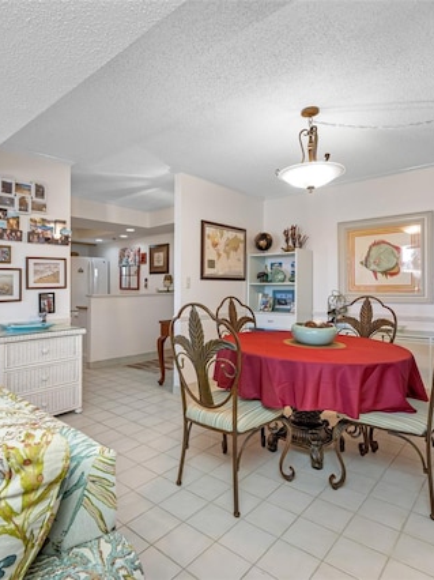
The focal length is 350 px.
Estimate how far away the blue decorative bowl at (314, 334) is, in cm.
227.7
